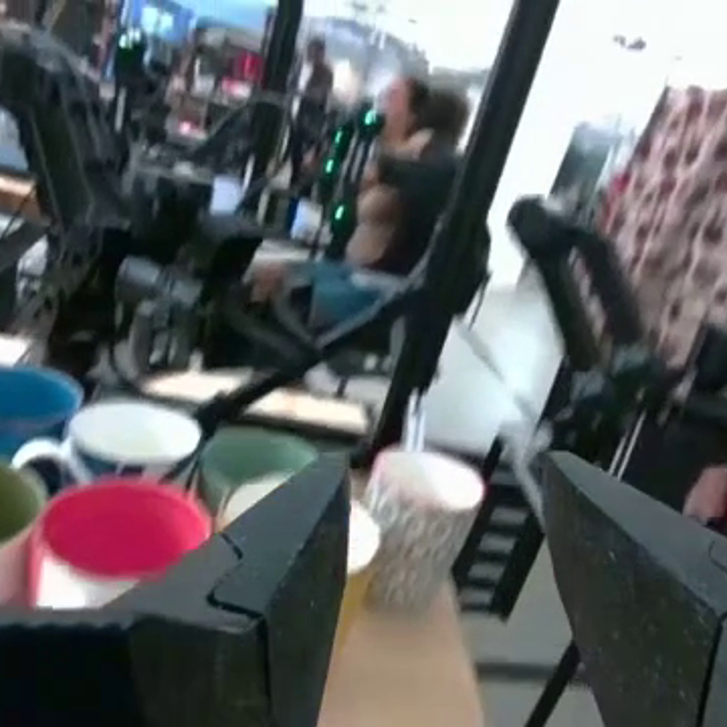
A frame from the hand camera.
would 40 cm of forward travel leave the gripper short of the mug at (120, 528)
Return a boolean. False
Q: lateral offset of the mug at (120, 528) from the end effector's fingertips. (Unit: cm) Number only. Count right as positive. -16.7
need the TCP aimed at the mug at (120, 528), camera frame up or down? down
